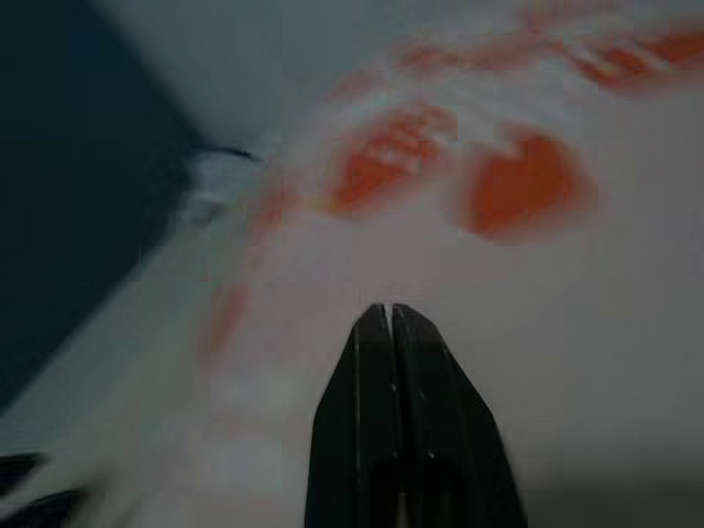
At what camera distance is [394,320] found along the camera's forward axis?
0.093 metres

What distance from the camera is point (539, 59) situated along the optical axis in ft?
0.638

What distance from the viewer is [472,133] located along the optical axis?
0.552 feet

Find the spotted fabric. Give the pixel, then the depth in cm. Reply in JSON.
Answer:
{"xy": [516, 191], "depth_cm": 13.5}

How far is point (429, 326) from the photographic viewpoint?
8.9 cm

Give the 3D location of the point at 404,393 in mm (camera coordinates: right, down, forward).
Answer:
(9, 22, 71)

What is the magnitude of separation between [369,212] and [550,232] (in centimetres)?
6.5

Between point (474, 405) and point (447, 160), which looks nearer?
point (474, 405)

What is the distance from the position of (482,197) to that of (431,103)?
82mm

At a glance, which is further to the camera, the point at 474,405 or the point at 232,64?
the point at 232,64

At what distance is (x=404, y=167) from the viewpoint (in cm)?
17.2

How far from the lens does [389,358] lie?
0.080 metres

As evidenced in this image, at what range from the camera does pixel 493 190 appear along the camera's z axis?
0.459ft

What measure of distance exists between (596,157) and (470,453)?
0.104 m

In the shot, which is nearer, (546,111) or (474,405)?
(474,405)

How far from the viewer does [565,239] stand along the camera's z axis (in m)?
0.113

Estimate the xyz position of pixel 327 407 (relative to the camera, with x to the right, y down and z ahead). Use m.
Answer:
(-0.004, 0.026, 0.076)

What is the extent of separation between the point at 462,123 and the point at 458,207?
54 millimetres
